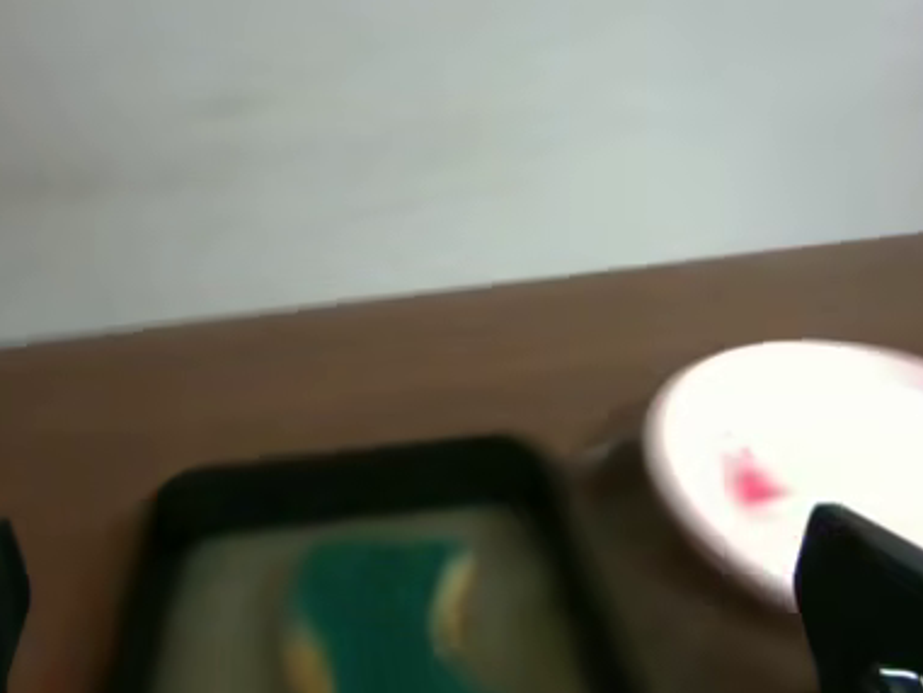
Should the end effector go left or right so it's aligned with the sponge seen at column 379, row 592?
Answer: left
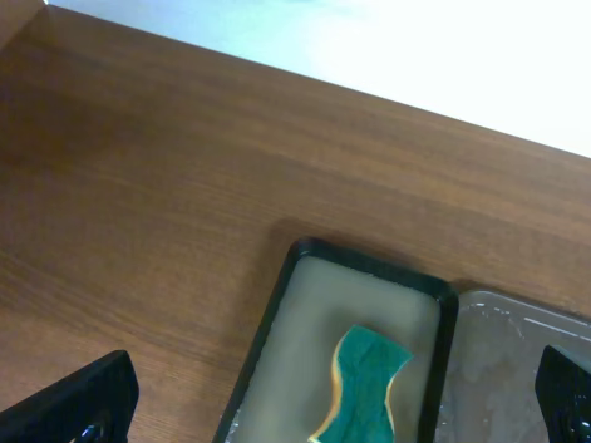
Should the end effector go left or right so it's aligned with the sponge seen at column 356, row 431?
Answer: right
